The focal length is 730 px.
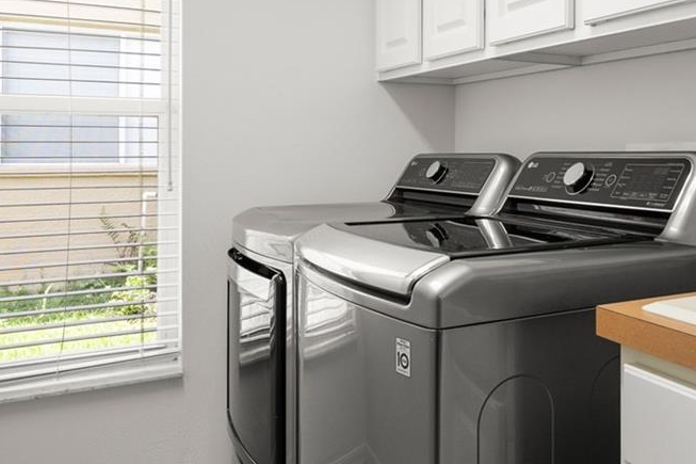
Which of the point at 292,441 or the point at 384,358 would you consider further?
the point at 292,441

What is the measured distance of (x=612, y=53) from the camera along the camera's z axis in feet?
6.19

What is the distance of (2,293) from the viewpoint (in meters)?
2.43

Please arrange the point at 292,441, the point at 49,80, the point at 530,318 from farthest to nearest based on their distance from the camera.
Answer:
the point at 49,80
the point at 292,441
the point at 530,318

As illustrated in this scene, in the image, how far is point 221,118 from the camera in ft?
8.36

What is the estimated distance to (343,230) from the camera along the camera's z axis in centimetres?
158

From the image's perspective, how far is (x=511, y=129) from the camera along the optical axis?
243 cm

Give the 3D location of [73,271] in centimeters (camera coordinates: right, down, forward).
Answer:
(-80, 10, 247)

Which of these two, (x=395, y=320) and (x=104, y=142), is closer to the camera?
(x=395, y=320)

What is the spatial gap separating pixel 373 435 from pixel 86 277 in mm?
1437

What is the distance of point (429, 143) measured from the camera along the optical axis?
2830 millimetres

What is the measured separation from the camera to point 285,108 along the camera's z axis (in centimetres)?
262

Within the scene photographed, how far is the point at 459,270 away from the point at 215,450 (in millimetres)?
1748

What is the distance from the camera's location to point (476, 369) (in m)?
1.17

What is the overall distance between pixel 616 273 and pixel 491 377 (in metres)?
0.29

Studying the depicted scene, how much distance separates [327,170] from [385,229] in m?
1.10

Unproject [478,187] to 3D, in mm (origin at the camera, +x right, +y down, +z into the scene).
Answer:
(394, -134, 2135)

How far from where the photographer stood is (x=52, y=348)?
249cm

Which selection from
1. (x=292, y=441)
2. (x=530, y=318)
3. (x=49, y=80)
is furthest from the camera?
(x=49, y=80)

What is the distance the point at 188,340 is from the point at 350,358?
1.30 m

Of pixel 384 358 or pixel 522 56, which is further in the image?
pixel 522 56

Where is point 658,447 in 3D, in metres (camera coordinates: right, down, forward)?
(0.39, 0.27, 0.90)

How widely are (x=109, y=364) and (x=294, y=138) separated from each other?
91 centimetres
